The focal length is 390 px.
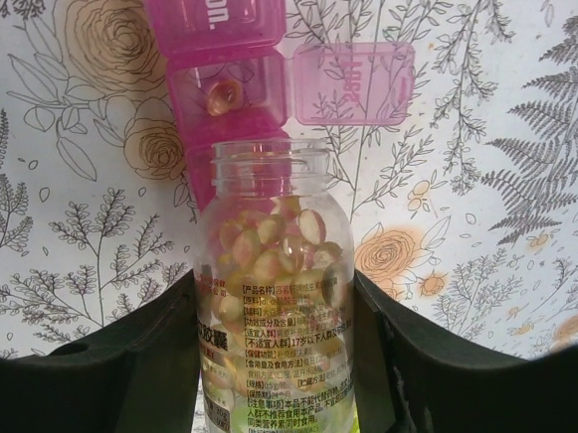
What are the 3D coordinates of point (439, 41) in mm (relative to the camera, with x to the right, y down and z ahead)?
(62, -73, 163)

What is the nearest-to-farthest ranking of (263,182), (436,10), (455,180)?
(263,182) < (436,10) < (455,180)

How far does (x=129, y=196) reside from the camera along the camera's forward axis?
16.3 cm

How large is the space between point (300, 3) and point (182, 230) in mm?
107

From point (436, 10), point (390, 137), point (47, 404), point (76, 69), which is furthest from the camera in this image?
point (390, 137)

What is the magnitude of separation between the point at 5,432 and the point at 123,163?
4.93 inches

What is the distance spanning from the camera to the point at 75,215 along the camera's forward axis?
161 millimetres

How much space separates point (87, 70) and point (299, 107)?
0.08 meters

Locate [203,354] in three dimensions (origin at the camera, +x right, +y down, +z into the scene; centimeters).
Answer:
(-2.5, 4.1, 11.5)

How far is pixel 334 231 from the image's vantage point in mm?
115

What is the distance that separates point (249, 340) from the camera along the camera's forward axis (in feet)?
0.34

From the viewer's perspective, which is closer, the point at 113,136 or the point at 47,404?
the point at 47,404

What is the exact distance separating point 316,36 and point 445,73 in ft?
0.21

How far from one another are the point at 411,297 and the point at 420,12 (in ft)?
0.58

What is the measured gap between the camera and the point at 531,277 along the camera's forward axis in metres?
0.30

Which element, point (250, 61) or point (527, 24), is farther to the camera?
point (527, 24)

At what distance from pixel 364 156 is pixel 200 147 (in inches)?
3.25

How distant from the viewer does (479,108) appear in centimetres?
18.9

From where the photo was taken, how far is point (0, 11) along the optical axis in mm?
116

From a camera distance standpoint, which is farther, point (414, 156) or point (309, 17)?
point (414, 156)

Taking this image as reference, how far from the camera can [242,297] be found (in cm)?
10.3

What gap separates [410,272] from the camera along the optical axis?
24.8 centimetres

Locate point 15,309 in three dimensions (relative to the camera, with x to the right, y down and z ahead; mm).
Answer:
(-129, 44, 179)
